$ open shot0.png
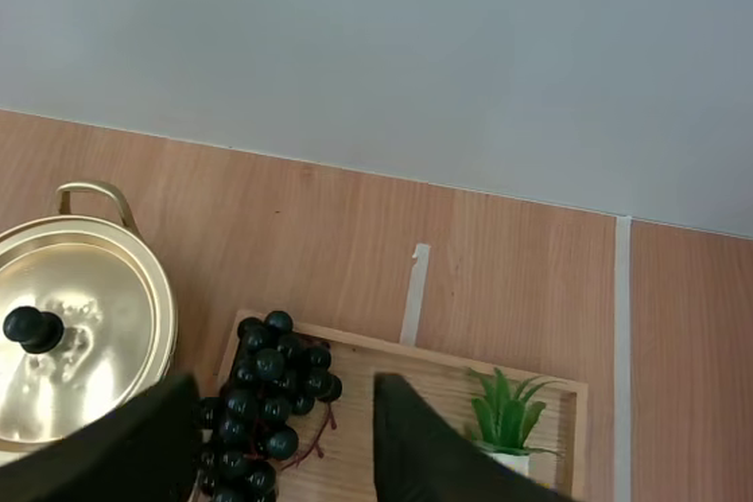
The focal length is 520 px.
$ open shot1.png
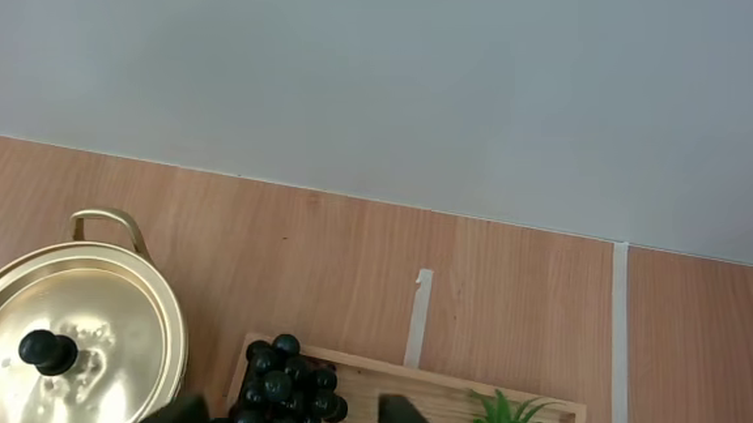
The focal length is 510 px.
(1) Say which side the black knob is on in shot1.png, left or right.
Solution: left
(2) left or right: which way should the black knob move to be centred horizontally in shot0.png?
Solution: right
